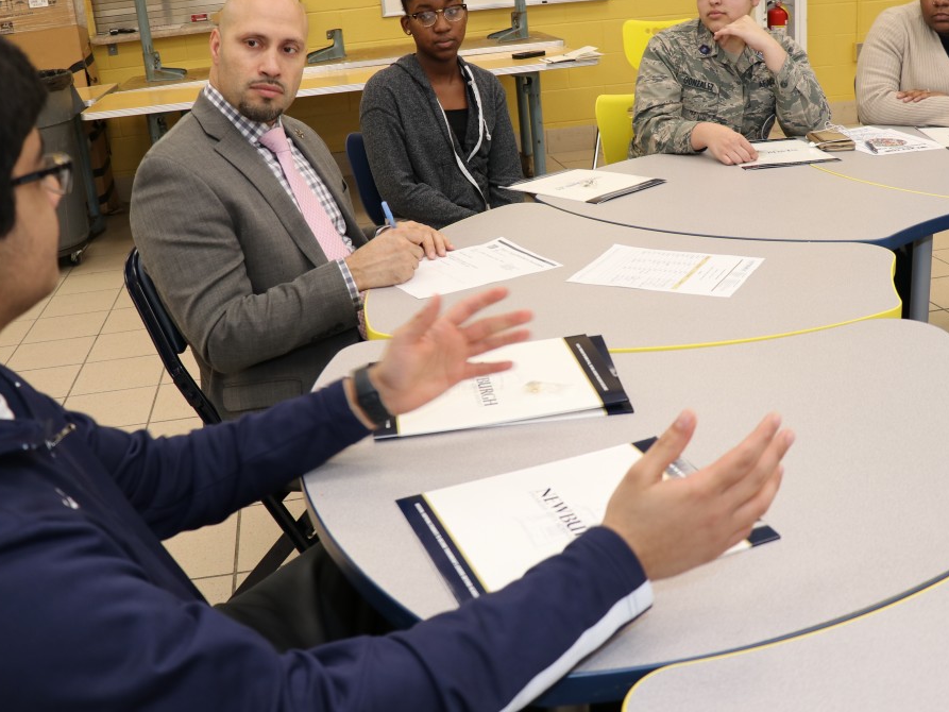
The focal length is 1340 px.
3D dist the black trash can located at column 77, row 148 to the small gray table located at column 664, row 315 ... 3.19 meters
